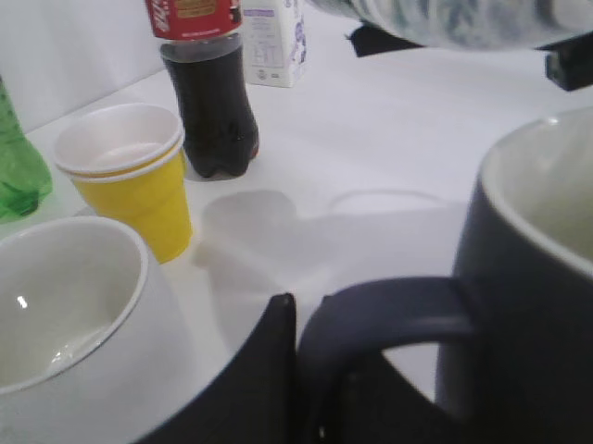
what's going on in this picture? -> a close-up of a white surface with a dark grey mug, a white cup, stacked yellow paper cups, a dark drink bottle with a red label, part of a green bottle and a white carton at the back.
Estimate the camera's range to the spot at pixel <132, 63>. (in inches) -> 20.2
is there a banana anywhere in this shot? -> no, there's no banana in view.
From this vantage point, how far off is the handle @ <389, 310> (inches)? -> 3.1
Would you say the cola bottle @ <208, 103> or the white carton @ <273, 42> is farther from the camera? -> white carton
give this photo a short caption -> cups and bottles on a white table
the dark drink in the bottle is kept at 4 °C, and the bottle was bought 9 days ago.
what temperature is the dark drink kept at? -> 4 °C
